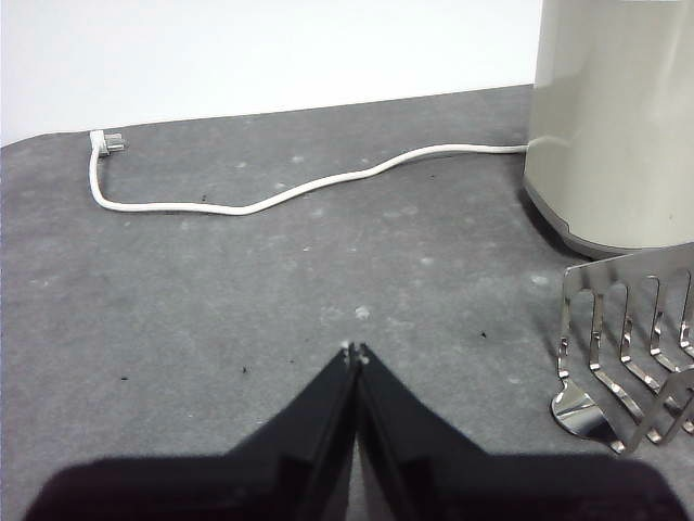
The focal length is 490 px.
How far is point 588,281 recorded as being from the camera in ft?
0.82

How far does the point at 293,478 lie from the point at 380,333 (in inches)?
9.78

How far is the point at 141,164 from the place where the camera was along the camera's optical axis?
0.59 m

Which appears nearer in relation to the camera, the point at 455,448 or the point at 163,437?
the point at 455,448

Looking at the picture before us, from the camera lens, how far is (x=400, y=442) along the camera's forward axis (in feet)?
0.27

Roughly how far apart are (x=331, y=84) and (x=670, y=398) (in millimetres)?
607

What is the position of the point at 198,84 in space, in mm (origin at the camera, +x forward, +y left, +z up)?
(698, 220, 250)

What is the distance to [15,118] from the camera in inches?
27.30

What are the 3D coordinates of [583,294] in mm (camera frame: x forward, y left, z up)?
(323, -149, -22)

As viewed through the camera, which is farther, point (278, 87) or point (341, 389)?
point (278, 87)

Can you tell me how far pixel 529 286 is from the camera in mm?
337

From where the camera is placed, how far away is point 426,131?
0.61m

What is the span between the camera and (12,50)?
2.112ft

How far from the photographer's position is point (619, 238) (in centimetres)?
32.3

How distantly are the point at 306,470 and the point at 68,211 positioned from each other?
0.52m

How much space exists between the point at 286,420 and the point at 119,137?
2.155 feet

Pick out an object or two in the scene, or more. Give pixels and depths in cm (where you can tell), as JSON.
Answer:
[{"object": "rack", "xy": [630, 357], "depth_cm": 27.6}, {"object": "white power cord", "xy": [274, 201]}]

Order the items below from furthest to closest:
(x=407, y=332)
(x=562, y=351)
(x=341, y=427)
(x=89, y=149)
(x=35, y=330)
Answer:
(x=89, y=149) → (x=35, y=330) → (x=407, y=332) → (x=562, y=351) → (x=341, y=427)
